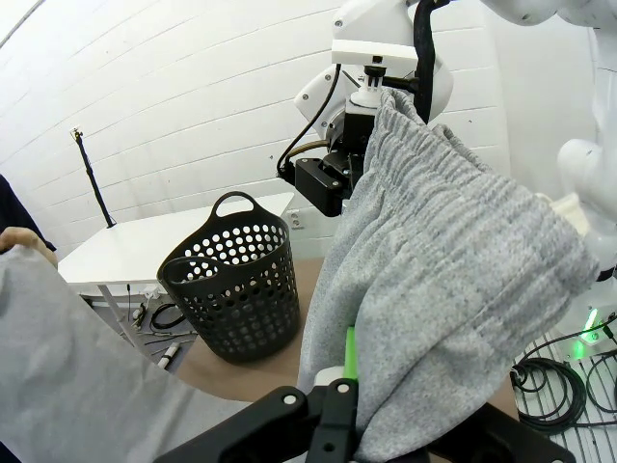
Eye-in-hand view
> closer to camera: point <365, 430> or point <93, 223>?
Point <365, 430>
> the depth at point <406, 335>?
80 millimeters
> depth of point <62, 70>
1690 millimeters
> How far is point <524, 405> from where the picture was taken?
484 millimeters
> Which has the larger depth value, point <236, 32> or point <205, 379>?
Point <236, 32>
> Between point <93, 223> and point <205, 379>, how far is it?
2186 millimeters
